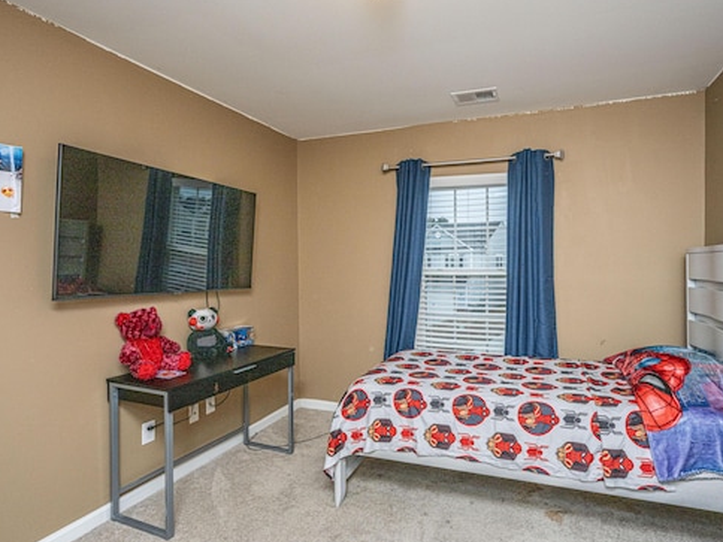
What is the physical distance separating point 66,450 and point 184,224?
132 centimetres

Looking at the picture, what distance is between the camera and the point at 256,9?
2.05 m

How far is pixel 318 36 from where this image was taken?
7.51 feet

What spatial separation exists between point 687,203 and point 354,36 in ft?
8.02

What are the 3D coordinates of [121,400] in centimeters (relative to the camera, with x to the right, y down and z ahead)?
(-128, 70, 239)

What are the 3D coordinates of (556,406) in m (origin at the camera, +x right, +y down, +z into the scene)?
(0.93, 0.65, 2.09)

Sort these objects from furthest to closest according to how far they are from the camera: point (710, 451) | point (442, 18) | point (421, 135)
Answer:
point (421, 135) → point (442, 18) → point (710, 451)

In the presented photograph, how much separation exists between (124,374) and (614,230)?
129 inches

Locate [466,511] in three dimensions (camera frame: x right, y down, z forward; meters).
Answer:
(0.56, 1.29, 2.33)

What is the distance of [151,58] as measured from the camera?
2525 millimetres

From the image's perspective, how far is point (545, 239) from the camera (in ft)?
10.7

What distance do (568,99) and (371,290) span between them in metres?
2.06

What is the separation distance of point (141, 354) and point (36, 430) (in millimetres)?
538

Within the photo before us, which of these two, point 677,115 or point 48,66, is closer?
point 48,66

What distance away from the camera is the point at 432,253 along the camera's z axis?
3734 millimetres

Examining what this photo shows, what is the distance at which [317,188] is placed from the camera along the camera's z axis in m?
4.07

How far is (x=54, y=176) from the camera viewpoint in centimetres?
214

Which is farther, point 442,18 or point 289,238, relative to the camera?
point 289,238

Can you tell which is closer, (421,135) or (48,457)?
(48,457)

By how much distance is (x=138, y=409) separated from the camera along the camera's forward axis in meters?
2.51

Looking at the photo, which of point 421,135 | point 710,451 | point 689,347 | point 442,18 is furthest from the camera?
point 421,135

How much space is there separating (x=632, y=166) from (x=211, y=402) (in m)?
3.34

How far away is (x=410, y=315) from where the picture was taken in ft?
11.8
